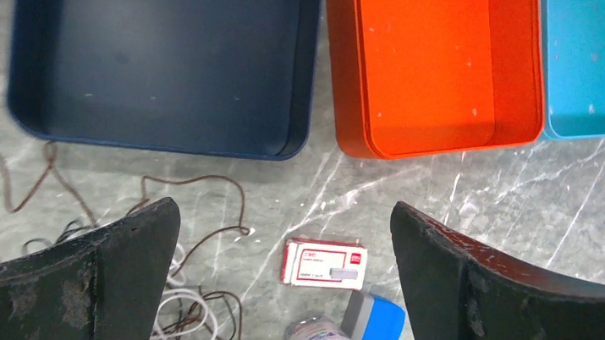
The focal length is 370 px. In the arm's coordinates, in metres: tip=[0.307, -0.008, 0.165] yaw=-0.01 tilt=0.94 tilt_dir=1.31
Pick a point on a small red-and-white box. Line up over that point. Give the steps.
Small red-and-white box: pixel (322, 264)
Going straight down, the gripper lands at: (227, 183)
Offset right in the picture ≈ 0.080 m
Offset up in the picture ≈ -0.069 m
Picture right, in the arm's axes = (cos(yaw), sin(yaw)) = (cos(-0.01), sin(-0.01)) = (1.000, -0.010)
Picture up, in the arm's axes = (-sin(yaw), cos(yaw)) = (0.010, 1.000)
Move = offset right × picture right + offset up × picture up = 0.080 × (1.000, -0.010) + (-0.069) × (0.010, 1.000) = (0.079, -0.070) m
Target = tip + move = (0.307, -0.008) + (0.079, -0.070) = (0.386, -0.078) m
Length of the move = √(0.079² + (-0.070)²) = 0.106 m
Lined up before moving (within 0.02 m)? 0.106 ≥ 0.02, so no
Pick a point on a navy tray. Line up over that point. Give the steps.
Navy tray: pixel (163, 44)
Going straight down, the gripper lands at: (227, 183)
Offset right in the picture ≈ -0.051 m
Offset up in the picture ≈ 0.106 m
Picture right, in the arm's axes = (cos(yaw), sin(yaw)) = (cos(-0.01), sin(-0.01)) = (1.000, -0.010)
Picture up, in the arm's axes = (-sin(yaw), cos(yaw)) = (0.010, 1.000)
Move = offset right × picture right + offset up × picture up = -0.051 × (1.000, -0.010) + 0.106 × (0.010, 1.000) = (-0.050, 0.107) m
Target = tip + move = (0.307, -0.008) + (-0.050, 0.107) = (0.257, 0.099) m
Length of the move = √((-0.050)² + 0.107²) = 0.118 m
Lined up before moving (within 0.02 m)? 0.118 ≥ 0.02, so no
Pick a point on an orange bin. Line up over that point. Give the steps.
Orange bin: pixel (435, 23)
Going straight down, the gripper lands at: (227, 183)
Offset right in the picture ≈ 0.198 m
Offset up in the picture ≈ 0.157 m
Picture right, in the arm's axes = (cos(yaw), sin(yaw)) = (cos(-0.01), sin(-0.01)) = (1.000, -0.010)
Picture up, in the arm's axes = (-sin(yaw), cos(yaw)) = (0.010, 1.000)
Move = offset right × picture right + offset up × picture up = 0.198 × (1.000, -0.010) + 0.157 × (0.010, 1.000) = (0.200, 0.155) m
Target = tip + move = (0.307, -0.008) + (0.200, 0.155) = (0.507, 0.147) m
Length of the move = √(0.200² + 0.155²) = 0.253 m
Lined up before moving (within 0.02 m)? 0.253 ≥ 0.02, so no
